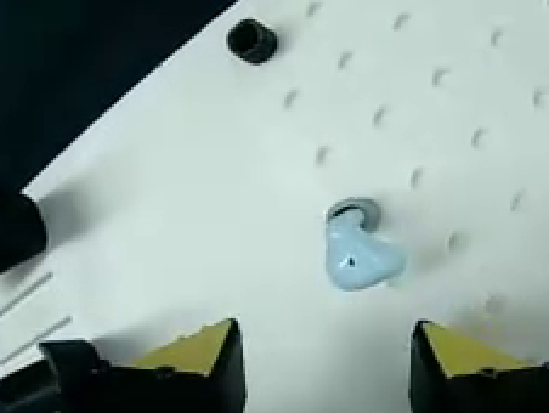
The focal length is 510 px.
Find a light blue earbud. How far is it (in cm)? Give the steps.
Location: (363, 246)
Edge pixels: (327, 263), (377, 234)
Apparent size = √((377 − 327)² + (263 − 234)²) = 58 px
True size ≈ 1.3 cm
Distance = focal length × true size / apparent size = 510 × 1.3 / 58 = 11.4 cm
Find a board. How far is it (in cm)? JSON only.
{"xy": [513, 132], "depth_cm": 12.9}
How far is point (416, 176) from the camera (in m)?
0.14
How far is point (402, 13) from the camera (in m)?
0.14
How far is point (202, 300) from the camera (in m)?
0.15
